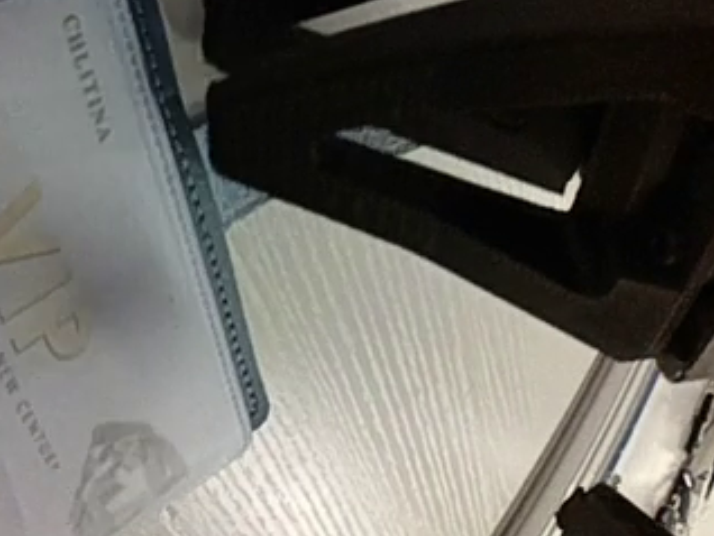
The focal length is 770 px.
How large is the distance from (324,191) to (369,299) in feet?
0.272

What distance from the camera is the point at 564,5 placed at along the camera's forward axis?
0.291ft

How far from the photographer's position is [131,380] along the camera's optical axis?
0.393ft

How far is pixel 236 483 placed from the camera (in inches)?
6.68

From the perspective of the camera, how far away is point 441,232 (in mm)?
114

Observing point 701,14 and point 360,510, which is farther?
point 360,510

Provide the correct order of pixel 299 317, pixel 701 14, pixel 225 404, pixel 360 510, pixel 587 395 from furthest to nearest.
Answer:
1. pixel 587 395
2. pixel 360 510
3. pixel 299 317
4. pixel 225 404
5. pixel 701 14

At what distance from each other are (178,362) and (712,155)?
9.0 centimetres

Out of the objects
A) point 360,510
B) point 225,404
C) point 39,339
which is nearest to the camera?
point 39,339

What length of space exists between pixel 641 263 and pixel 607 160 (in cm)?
1.6

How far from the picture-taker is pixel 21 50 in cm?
8.9

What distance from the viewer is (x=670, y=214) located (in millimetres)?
107

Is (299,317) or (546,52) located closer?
(546,52)

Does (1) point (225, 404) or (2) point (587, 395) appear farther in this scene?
(2) point (587, 395)

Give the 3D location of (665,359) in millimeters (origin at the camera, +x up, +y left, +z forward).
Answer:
(-16, -51, 121)

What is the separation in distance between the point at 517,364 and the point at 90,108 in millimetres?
224

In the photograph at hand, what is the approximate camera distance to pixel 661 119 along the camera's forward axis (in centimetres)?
9.6

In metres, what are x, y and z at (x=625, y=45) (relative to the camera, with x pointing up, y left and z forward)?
(0.025, -0.033, 0.085)

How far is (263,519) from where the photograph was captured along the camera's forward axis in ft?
0.600

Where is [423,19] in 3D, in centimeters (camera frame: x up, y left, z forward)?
(3.1, -0.9, 9.4)

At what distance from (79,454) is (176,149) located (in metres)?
0.052

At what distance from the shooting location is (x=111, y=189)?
0.349 feet
